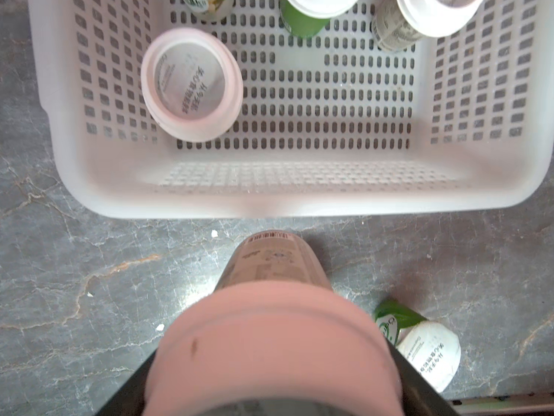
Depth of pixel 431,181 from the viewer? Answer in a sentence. Its depth is about 21.4 centimeters.
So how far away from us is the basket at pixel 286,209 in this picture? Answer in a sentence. I'd say 17.3 centimeters.
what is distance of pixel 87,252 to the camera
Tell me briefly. Around 26.0 centimeters.
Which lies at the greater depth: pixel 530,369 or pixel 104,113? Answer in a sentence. Pixel 530,369, it's more distant.
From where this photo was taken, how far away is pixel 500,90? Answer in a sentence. It's about 21.1 centimeters away.
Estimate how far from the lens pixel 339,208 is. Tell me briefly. Maybe 17.7 centimeters.
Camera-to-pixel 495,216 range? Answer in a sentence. It's about 31.4 centimeters away.
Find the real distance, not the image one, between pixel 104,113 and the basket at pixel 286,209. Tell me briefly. Around 14.4 centimeters.
